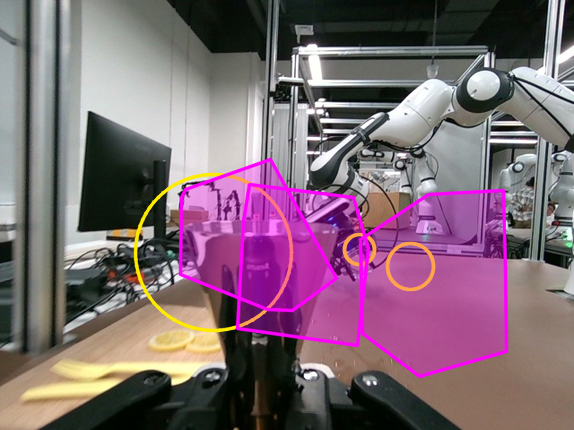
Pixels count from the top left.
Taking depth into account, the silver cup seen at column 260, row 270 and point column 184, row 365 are 33 cm apart.
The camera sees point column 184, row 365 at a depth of 37 cm.
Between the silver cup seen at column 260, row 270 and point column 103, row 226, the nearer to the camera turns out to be the silver cup seen at column 260, row 270.
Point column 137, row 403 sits 10 cm from the camera.
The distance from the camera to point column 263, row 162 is 160 cm.
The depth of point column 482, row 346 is 52 cm.
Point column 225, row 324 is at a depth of 10 cm.
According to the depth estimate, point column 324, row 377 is 12 cm from the camera.
